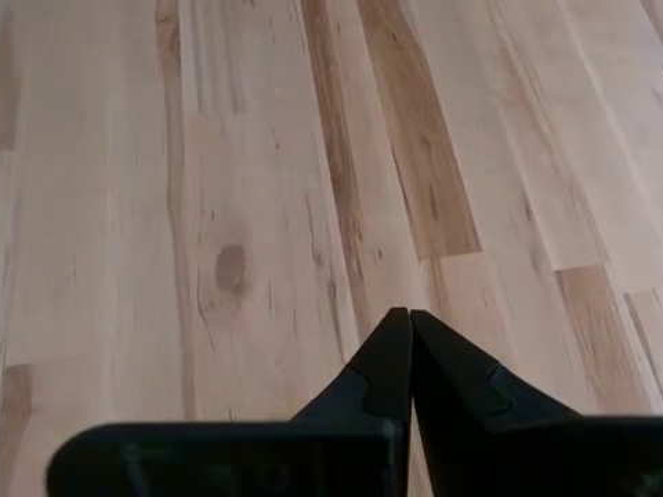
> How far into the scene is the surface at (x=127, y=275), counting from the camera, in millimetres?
Its depth is about 255 millimetres.
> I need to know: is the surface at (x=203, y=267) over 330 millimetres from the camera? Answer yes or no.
No.
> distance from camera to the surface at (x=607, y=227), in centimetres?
The depth is 29.2 centimetres.
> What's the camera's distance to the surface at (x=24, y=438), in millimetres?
Its depth is about 222 millimetres.
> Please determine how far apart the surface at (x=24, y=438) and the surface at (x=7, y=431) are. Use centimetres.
approx 0.8 centimetres
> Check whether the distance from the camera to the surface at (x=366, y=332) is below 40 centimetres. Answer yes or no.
Yes.
